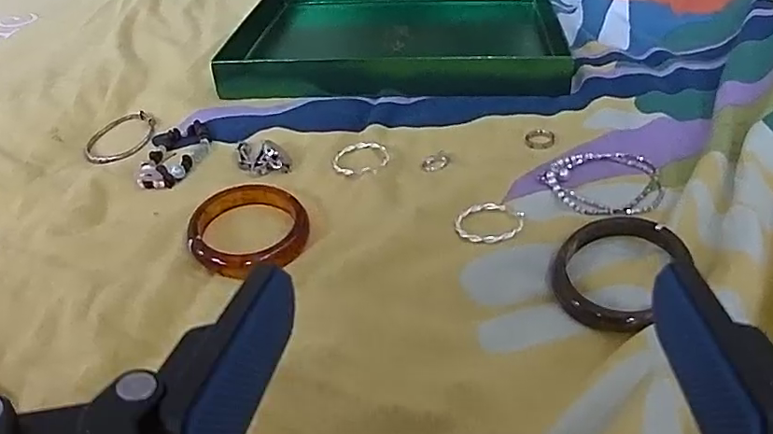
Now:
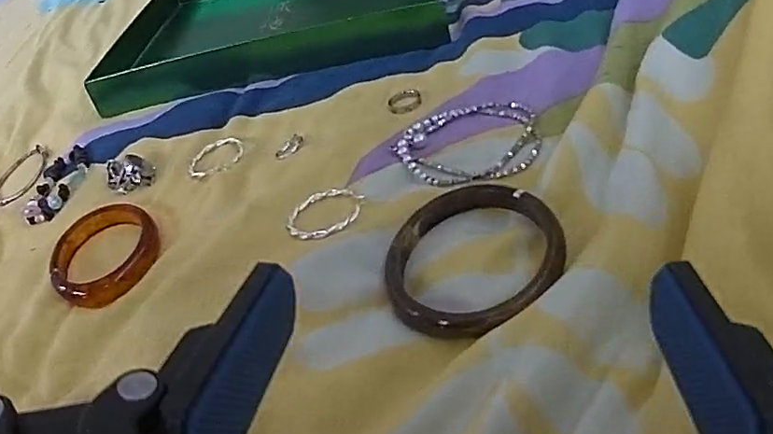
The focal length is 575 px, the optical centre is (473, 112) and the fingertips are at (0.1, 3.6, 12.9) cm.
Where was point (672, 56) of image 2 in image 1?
[770, 139]
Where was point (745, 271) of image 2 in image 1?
out of view
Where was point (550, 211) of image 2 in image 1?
[684, 245]
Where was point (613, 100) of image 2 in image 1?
[721, 166]
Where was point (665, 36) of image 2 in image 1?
[764, 122]
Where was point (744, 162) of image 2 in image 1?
out of view
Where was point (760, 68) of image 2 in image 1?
out of view
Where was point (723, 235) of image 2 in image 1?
out of view
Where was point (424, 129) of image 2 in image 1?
[565, 166]
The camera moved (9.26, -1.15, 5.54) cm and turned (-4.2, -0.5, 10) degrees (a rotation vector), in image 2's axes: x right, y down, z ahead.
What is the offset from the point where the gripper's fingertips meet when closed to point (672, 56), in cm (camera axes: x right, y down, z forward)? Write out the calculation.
Same point in image 1: (770, 139)
Lens distortion: too large to triangulate
Depth: about 28.0 cm
Right of the camera: about 10.1 cm
Down from the camera: about -2.9 cm
From the fingertips = (right, down, depth) - fingertips = (10.1, -2.9, 28.0) - (0.1, 3.6, 12.9) = (10.0, -6.5, 15.1) cm
Between the fingers? no
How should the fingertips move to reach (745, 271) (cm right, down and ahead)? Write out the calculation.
Same point in image 1: out of view, so can't triangulate
Depth: about 17.1 cm
Right of the camera: about 9.1 cm
Down from the camera: about 5.3 cm
From the fingertips = (right, down, depth) - fingertips = (9.1, 5.3, 17.1) - (0.1, 3.6, 12.9) = (9.0, 1.7, 4.2) cm
Between the fingers? no
